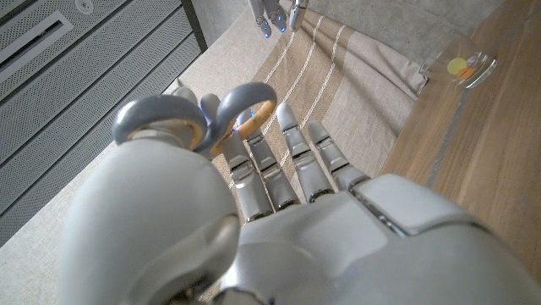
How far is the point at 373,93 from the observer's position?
2.268 feet

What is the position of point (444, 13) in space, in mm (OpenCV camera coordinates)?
(552, -407, 585)

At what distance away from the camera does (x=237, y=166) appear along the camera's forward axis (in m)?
0.111

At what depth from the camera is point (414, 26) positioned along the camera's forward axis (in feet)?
2.118

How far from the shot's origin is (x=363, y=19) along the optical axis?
2.379ft

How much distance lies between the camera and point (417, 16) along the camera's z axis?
2.061 ft

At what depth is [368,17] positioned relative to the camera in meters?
0.710

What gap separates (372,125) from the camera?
0.684 m

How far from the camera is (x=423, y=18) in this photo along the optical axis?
0.622 metres

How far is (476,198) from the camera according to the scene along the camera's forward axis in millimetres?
326

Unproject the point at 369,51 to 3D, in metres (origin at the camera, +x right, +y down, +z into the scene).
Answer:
(0.391, -0.366, 0.710)

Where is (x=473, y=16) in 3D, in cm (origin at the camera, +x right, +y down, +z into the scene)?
(60.5, -37.5, 54.9)
